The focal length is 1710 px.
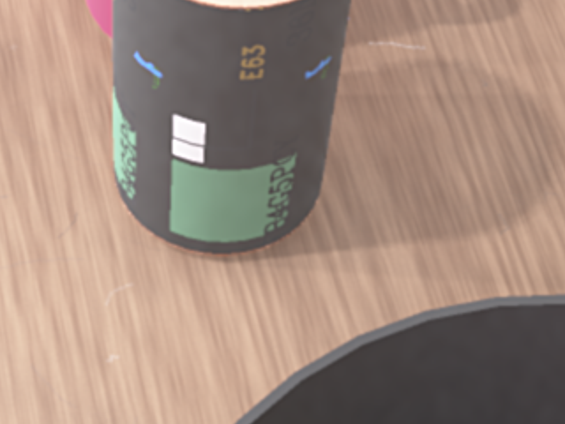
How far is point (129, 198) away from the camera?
1.718 feet

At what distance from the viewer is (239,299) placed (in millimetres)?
520

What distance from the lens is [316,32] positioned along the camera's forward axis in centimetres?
45.2

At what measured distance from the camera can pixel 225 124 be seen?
47.0cm

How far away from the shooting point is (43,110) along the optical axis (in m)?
0.556

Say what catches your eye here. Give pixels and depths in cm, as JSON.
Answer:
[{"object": "can", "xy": [228, 32], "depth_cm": 43.9}]

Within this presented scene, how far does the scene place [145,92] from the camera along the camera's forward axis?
1.552 feet

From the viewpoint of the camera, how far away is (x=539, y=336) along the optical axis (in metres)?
0.478

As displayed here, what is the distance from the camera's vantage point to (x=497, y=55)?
584mm

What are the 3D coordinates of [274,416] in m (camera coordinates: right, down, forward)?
(-0.002, 0.054, 0.451)
